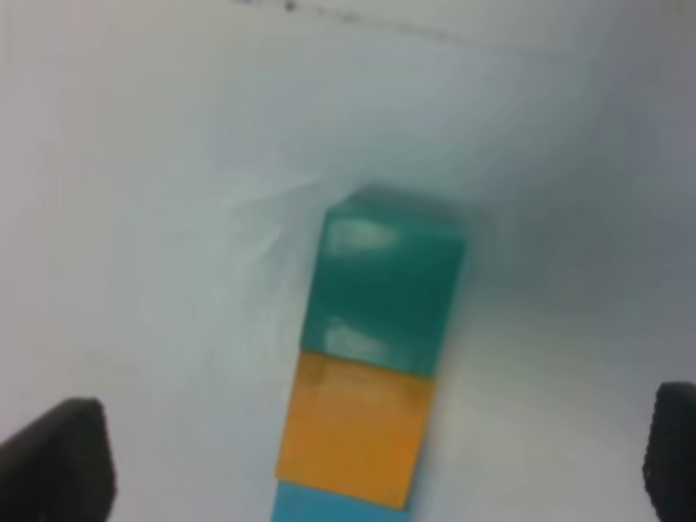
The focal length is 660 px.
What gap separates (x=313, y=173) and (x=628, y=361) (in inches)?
4.58

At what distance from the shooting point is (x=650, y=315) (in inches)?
8.20

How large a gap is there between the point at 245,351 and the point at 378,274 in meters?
0.074

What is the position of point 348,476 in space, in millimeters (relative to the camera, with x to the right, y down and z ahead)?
(-1, 59, 183)

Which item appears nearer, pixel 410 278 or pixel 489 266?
pixel 410 278

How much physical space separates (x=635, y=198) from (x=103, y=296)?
6.95 inches

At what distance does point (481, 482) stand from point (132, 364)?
127 mm

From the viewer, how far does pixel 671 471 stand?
111mm

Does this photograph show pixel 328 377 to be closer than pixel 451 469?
Yes

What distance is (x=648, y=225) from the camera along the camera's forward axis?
0.203 m

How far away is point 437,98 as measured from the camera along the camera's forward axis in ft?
0.668

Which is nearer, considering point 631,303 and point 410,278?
point 410,278

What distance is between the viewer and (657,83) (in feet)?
0.640

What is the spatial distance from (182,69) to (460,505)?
17.1 centimetres

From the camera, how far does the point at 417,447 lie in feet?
0.589

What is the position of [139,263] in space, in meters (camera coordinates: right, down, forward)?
(-0.072, 0.001, 0.227)

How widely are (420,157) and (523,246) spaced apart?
4.3 centimetres

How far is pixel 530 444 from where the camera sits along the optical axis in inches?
8.70

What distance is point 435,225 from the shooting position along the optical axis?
17.5 centimetres

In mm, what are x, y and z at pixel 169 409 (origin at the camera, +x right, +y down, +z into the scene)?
(-64, 52, 235)

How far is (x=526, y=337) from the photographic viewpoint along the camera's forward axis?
8.45 inches
